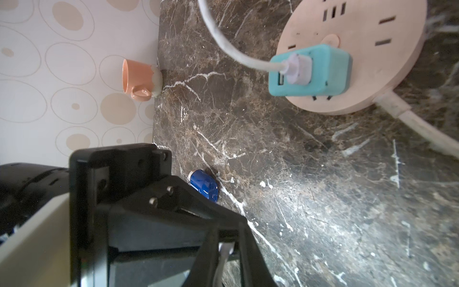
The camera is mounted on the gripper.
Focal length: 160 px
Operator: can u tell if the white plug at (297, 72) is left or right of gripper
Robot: right
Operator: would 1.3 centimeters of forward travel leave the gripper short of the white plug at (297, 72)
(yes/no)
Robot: Yes
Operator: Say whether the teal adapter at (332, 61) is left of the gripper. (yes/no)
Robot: No
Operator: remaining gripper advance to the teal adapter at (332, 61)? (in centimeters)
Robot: 3.7
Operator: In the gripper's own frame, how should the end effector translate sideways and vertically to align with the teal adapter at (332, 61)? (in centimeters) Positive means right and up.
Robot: 5.7, 8.6
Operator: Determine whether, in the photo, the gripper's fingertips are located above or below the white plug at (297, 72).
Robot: Below
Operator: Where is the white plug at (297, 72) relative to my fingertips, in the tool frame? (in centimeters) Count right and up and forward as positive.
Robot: 3.4, 8.1, 2.7
